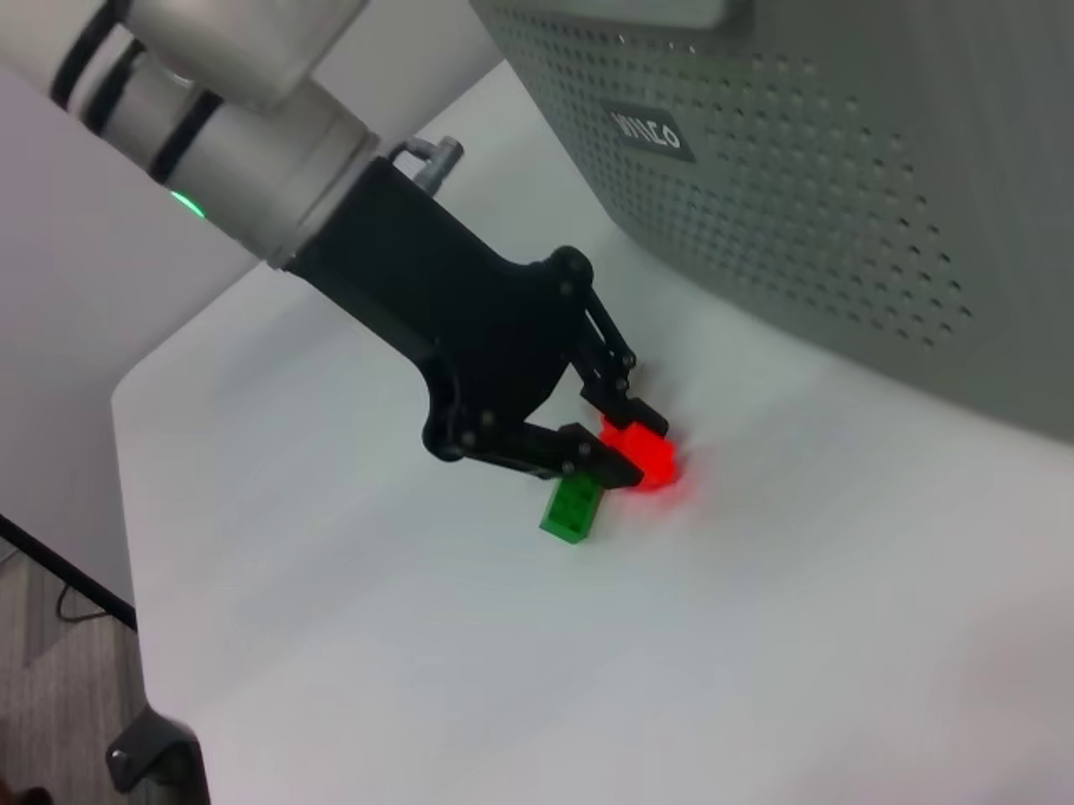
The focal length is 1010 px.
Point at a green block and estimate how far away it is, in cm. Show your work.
Position in the image: (571, 508)
Edges: (551, 499), (595, 516)
Apparent size = sqrt((595 - 551)**2 + (516 - 499)**2) = 47 px
True size ~ 1.8 cm
Depth = focal length * true size / apparent size = 1010 * 1.8 / 47 = 38.7 cm
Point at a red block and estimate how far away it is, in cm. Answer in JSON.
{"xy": [638, 455], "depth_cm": 39.0}
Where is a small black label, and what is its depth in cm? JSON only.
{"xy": [646, 133], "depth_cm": 36.8}
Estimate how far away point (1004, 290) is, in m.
0.267
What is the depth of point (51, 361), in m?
0.768
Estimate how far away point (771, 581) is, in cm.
33.8
